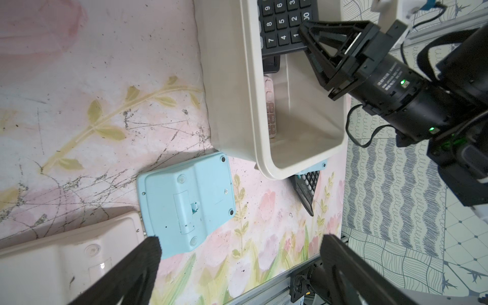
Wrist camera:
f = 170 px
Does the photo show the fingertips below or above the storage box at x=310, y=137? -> below
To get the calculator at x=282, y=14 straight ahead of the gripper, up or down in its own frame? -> up
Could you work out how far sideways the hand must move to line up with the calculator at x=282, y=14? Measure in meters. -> 0.058 m right
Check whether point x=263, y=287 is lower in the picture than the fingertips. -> yes
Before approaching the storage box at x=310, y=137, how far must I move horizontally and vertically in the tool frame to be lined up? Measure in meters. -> 0.134 m right; 0.042 m down
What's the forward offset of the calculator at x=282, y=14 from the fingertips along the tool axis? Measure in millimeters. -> 230 mm
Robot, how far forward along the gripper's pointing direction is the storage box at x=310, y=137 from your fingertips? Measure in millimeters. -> 240 mm
